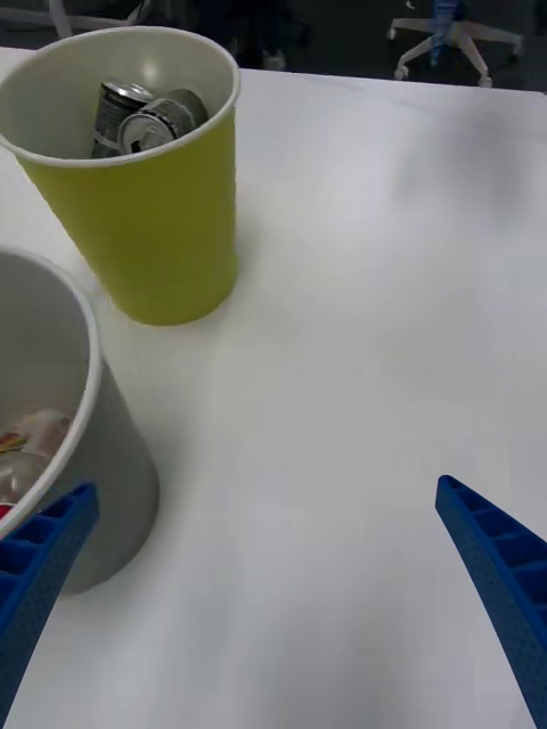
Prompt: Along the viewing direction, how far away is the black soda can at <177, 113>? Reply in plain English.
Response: Estimated at 38.9 cm.

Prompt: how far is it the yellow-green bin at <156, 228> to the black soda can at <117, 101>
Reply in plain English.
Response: Roughly 14.4 cm.

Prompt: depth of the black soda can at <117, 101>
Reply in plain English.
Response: Close to 41.7 cm.

